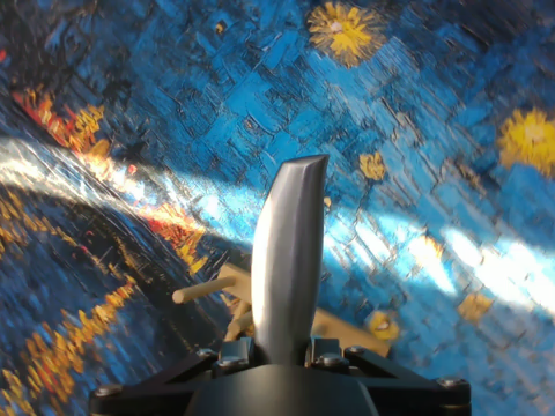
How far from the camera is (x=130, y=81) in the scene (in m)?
0.503

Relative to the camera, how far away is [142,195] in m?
0.499

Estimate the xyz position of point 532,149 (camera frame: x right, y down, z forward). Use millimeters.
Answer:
(192, -44, 391)

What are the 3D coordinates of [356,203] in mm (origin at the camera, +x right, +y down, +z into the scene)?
(66, -3, 434)

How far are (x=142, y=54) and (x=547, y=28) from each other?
0.348 metres

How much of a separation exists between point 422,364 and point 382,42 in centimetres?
26.3

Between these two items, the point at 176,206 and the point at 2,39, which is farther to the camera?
the point at 2,39

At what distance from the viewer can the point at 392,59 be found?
1.389 feet

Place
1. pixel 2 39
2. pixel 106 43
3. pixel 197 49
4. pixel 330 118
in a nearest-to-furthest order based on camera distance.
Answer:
1. pixel 330 118
2. pixel 197 49
3. pixel 106 43
4. pixel 2 39

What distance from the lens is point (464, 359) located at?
1.337 ft

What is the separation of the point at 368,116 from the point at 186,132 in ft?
0.551

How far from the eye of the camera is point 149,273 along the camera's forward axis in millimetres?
497

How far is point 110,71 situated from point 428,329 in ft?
1.231

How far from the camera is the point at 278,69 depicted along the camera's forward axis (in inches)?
17.91

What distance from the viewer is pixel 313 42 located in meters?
0.444

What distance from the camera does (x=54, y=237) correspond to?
53.2 cm

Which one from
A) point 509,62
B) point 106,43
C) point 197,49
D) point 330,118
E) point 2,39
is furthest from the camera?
point 2,39

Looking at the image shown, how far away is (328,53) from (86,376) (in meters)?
0.382

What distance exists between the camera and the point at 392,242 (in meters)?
0.425

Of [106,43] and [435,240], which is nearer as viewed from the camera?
[435,240]

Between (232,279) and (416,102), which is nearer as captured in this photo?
(416,102)

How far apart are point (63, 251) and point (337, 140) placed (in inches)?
11.67

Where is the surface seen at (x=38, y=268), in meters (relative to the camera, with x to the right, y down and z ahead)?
(-0.241, 0.061, 0.538)
